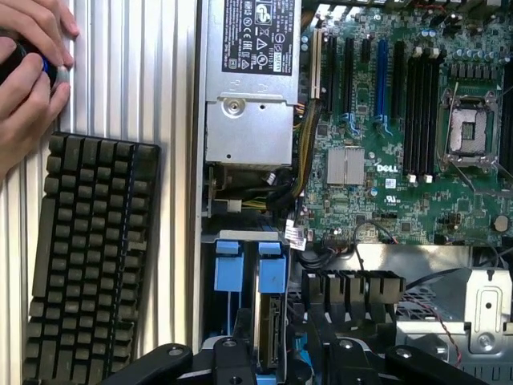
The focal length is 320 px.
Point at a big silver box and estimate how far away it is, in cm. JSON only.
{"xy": [250, 106], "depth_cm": 22.9}
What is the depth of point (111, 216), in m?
0.36
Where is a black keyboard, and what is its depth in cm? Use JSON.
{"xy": [100, 184], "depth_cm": 35.9}
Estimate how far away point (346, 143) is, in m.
0.38
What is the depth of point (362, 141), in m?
0.39
